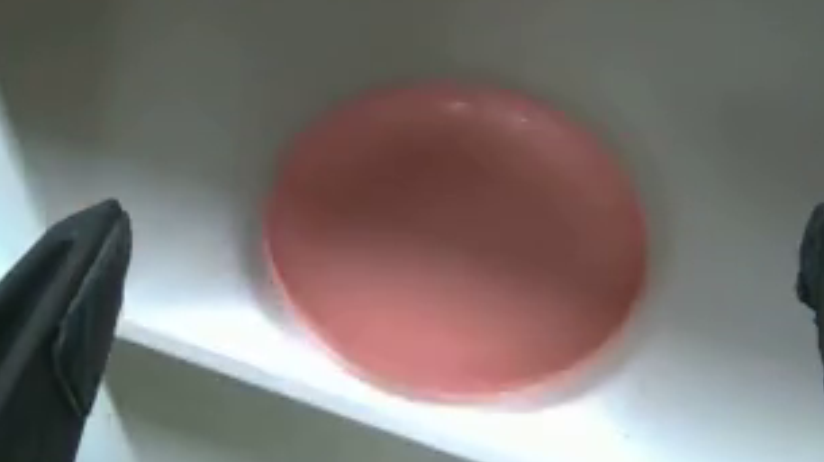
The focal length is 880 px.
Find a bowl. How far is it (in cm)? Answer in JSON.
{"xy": [455, 239], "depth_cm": 36.6}
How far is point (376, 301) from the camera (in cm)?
35.0
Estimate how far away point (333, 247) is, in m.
0.363
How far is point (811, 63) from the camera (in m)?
0.464
